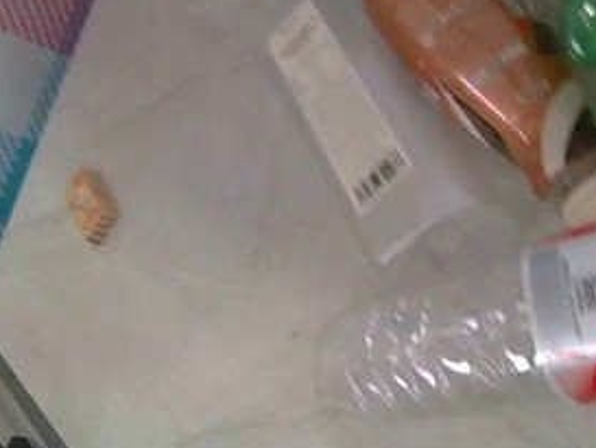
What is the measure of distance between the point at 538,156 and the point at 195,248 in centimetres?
25.9

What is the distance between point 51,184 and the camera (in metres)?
0.712

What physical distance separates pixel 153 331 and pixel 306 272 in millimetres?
137

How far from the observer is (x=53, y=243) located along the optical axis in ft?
2.248

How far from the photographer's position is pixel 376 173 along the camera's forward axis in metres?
0.381

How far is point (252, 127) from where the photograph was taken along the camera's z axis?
1.774 ft

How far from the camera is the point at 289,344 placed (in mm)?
476

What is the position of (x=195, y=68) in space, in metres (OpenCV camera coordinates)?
(-0.072, -0.108, 0.598)

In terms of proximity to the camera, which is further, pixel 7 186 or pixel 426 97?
pixel 7 186

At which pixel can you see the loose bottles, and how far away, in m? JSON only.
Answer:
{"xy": [577, 307], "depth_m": 0.301}

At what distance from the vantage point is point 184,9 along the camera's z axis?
62.7 centimetres

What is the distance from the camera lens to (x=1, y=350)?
70.7 centimetres

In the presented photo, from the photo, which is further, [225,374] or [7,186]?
[7,186]

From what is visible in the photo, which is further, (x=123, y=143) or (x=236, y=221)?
(x=123, y=143)

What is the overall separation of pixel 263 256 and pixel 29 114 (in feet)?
1.268

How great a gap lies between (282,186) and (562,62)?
189mm

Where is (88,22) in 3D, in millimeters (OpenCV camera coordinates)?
(-180, -173, 727)

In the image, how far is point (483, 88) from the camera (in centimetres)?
36.5
